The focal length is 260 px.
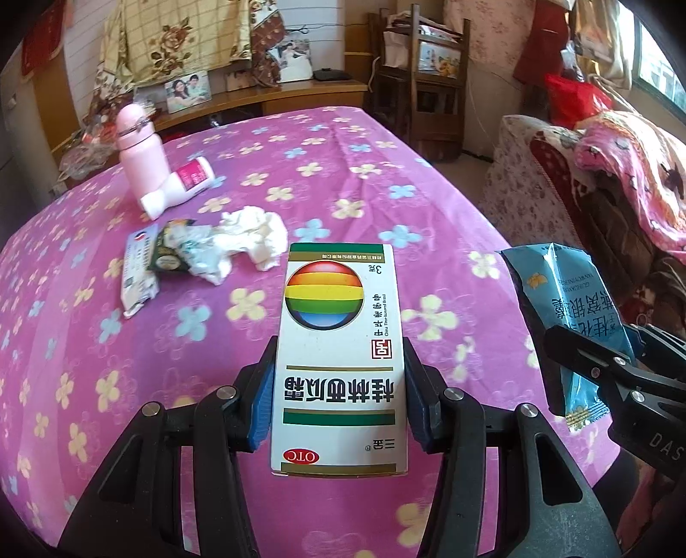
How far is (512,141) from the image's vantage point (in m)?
0.652

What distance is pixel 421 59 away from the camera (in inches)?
36.96

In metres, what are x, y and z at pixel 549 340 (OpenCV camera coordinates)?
(0.108, 0.031, 0.102)

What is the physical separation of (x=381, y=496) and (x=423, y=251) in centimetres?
22.0

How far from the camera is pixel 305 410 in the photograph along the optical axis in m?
0.086

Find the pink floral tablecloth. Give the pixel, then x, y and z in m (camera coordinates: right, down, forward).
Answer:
[299,171], at (-0.058, -0.160, 0.362)

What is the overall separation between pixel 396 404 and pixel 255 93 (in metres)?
1.465

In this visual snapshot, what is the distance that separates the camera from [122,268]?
24.6cm

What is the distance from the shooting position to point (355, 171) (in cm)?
35.9

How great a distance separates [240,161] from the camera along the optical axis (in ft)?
1.310

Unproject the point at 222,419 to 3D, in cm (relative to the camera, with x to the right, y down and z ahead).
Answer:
(-3.4, 4.1, 6.4)

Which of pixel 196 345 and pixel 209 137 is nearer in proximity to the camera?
pixel 196 345

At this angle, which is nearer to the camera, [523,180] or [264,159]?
[264,159]

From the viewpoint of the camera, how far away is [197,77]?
952 mm

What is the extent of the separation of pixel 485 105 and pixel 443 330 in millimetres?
1630

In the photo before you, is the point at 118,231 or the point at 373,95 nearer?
the point at 118,231

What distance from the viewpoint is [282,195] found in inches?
12.65

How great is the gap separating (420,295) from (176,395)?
219 mm
